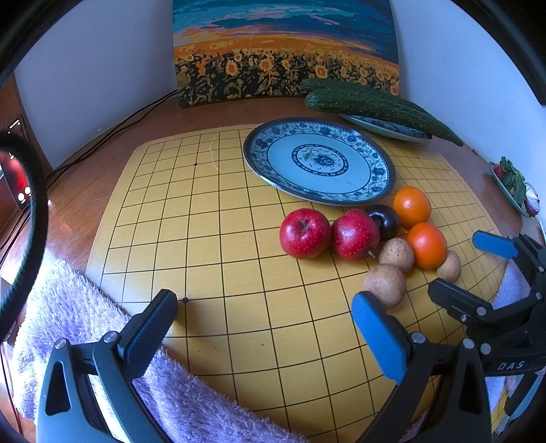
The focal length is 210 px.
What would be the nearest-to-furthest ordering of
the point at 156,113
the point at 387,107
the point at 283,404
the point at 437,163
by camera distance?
the point at 283,404 < the point at 387,107 < the point at 437,163 < the point at 156,113

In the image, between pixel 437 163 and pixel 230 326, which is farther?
pixel 437 163

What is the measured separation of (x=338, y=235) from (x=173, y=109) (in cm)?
37.4

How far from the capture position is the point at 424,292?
4.40 inches

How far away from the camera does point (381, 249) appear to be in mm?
129

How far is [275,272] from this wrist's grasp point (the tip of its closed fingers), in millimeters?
14

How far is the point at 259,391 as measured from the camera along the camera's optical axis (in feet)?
0.273

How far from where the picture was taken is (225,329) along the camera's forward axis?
10.4 centimetres

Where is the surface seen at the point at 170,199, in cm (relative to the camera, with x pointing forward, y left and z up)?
(16.4, 8.0, 2.8)

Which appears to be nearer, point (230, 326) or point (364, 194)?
point (230, 326)

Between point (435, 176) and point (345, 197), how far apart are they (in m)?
0.171

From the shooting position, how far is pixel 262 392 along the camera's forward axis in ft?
0.273

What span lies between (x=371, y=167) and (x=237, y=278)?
16.7 cm

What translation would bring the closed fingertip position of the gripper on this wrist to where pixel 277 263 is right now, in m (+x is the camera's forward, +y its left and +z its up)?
(-0.002, -0.008, 0.016)

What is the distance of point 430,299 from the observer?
10.8 centimetres

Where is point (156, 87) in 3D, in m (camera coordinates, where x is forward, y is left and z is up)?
(0.317, 0.227, 0.307)

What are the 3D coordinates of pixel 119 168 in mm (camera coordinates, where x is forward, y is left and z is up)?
(205, 179, 79)

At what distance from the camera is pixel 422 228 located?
0.112 meters

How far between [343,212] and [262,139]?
0.373ft

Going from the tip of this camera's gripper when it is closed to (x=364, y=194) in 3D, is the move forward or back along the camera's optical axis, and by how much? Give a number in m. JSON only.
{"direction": "forward", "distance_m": 0.025}

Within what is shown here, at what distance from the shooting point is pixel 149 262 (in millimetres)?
128

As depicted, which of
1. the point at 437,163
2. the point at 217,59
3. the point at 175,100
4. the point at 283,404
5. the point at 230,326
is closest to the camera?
the point at 283,404

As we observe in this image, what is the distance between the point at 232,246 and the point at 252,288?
1.27 inches

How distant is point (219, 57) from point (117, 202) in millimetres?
310

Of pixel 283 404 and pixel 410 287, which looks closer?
pixel 283 404

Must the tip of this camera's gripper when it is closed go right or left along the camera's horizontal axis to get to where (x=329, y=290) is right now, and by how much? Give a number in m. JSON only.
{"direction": "right", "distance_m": 0.039}

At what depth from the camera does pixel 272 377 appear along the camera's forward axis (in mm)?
88
